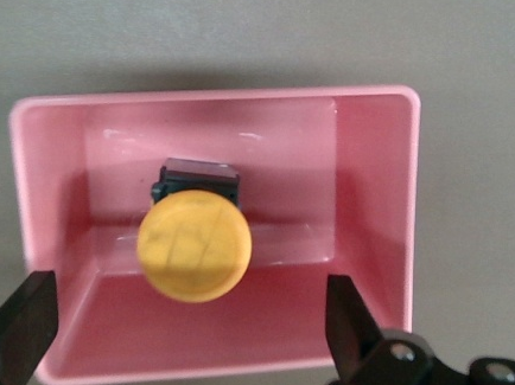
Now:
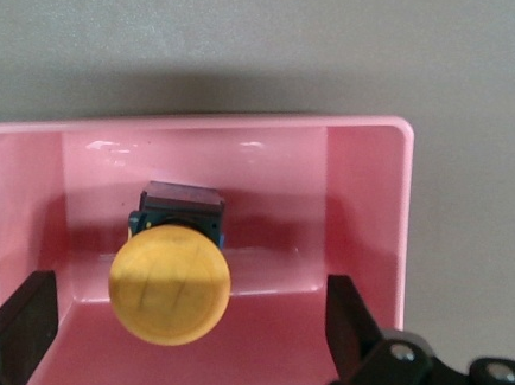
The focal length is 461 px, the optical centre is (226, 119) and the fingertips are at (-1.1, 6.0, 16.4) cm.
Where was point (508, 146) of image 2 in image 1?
[510, 120]
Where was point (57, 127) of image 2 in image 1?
[84, 101]
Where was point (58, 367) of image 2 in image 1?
[88, 331]
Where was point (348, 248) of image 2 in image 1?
[358, 219]
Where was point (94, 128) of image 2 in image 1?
[116, 102]
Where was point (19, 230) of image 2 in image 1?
[50, 201]
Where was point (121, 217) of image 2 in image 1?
[141, 192]
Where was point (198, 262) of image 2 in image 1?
[221, 223]
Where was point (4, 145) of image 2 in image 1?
[36, 118]
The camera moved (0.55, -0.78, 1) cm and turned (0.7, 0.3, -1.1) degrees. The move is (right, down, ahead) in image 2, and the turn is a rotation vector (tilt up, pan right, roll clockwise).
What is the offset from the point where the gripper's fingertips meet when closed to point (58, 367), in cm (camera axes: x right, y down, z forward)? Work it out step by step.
Match in image 1: (88, 331)
Lens distortion: small
Corrected for the turn = (88, 331) rotated by (-0.7, -0.3, 1.1) degrees = (80, 335)
Shift in y = 335 − 367 = -32 px
Pixels from centre = 335 − 119 = 216 px
Depth = (focal length × move down − pixels from centre × move ahead) ÷ shift = (461 × (-0.78) − 216 × 1) ÷ (-32) = (-359.58 − 216) ÷ (-32) = -575.58 ÷ (-32) = 18.0 cm
Right of the camera ≈ -6.6 cm
Down from the camera ≈ 9.9 cm
From the fingertips = (right, down, depth) − fingertips = (-6.6, 9.9, 18.0) − (-1.1, 6.0, 16.4) = (-5.5, 3.9, 1.6) cm
Would closing now pinch that exact spot? no
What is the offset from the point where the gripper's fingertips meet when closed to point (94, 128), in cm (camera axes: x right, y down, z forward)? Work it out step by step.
Match in image 1: (116, 102)
Lens distortion: small
Corrected for the turn = (116, 102) rotated by (-0.7, -0.3, 1.1) degrees = (114, 105)
Shift in y = 105 − 128 = -23 px
Pixels from centre = 105 − 119 = -14 px
Depth = (focal length × move down − pixels from centre × move ahead) ÷ shift = (461 × (-0.78) − (-14) × 1) ÷ (-23) = (-359.58 − (-14)) ÷ (-23) = -345.58 ÷ (-23) = 15.0 cm
Right of the camera = (x − centre x) × depth ÷ focal length = (94 − 226) × 15.0 ÷ 461 = -4.3 cm
Down from the camera = (y − centre y) × depth ÷ focal length = (128 − 119) × 15.0 ÷ 461 = 0.3 cm
From the fingertips = (right, down, depth) − fingertips = (-4.3, 0.3, 15.0) − (-1.1, 6.0, 16.4) = (-3.2, -5.7, -1.4) cm
Would closing now pinch that exact spot? no
